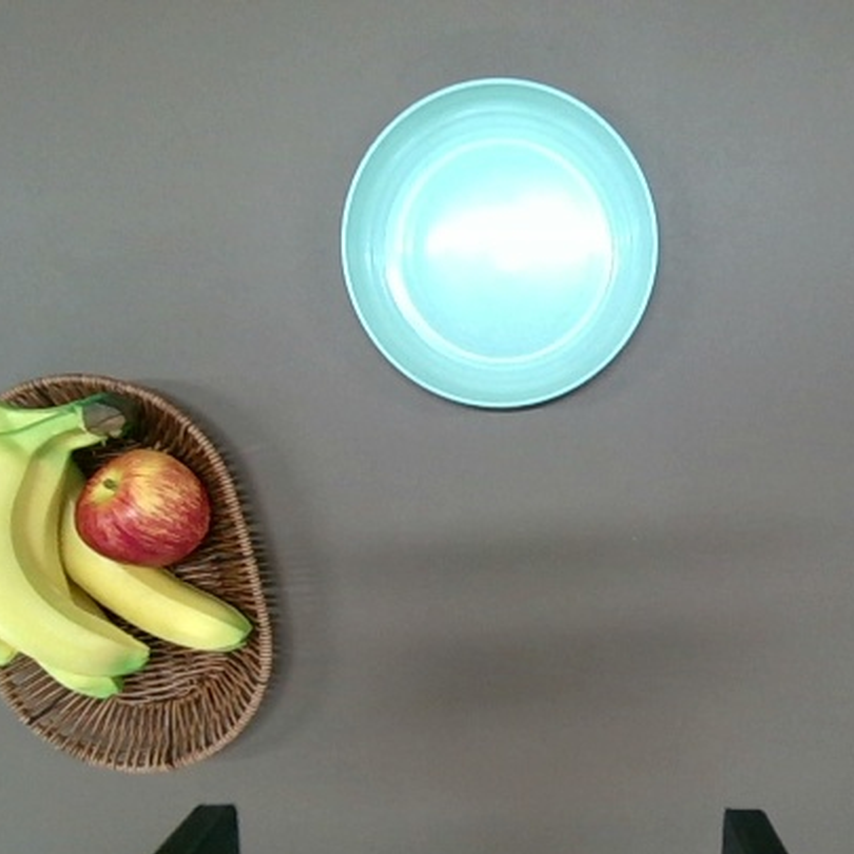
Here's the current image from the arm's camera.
### Estimate the pale green plate seen at (498, 241)'s real width, not how big it looks in the image. (Unit: millimetres)
197

### How far away from the viewer does the wicker basket seen at (173, 726) sit (millimetres)?
577

### What's the distance to the pale green plate seen at (498, 241) from the camera position (millimetres)?
524

